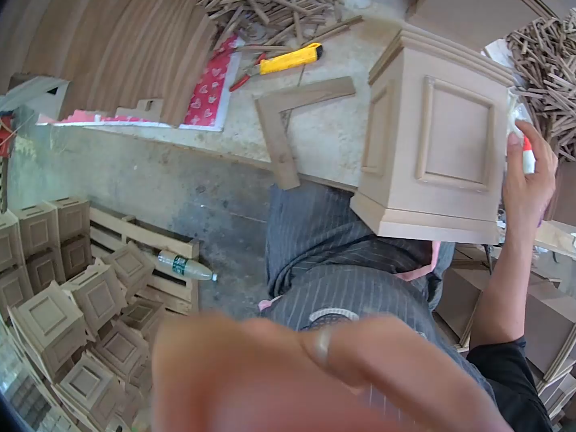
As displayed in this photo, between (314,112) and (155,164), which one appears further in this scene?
(155,164)

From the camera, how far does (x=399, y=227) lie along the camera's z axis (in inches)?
11.25

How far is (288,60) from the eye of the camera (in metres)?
0.42

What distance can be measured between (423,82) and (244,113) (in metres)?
0.34

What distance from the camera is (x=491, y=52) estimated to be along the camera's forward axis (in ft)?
1.23

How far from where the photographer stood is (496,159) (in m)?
0.26

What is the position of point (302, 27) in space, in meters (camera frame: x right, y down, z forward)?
(0.013, -0.384, 0.403)

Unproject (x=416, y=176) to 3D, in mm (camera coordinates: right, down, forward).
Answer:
(158, -49, 275)

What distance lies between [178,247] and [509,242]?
122.3 centimetres

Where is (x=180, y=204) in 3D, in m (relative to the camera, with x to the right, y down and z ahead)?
(-0.554, -0.055, 1.192)

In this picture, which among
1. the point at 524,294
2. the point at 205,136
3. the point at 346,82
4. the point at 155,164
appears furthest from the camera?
the point at 155,164

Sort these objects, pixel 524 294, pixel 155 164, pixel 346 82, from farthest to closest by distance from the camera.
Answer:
1. pixel 155 164
2. pixel 346 82
3. pixel 524 294

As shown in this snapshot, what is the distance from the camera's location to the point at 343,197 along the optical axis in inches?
19.63

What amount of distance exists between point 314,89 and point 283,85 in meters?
0.07

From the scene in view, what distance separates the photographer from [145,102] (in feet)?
1.13

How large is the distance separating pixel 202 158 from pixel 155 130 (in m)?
0.66

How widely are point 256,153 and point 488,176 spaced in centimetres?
41.2

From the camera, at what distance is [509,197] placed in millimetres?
199

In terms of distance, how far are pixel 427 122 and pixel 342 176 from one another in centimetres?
22.9

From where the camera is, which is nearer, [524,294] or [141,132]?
[524,294]

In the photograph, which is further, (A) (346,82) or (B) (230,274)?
(B) (230,274)

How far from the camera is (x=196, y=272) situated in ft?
3.79

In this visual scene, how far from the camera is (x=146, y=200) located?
3.911 ft
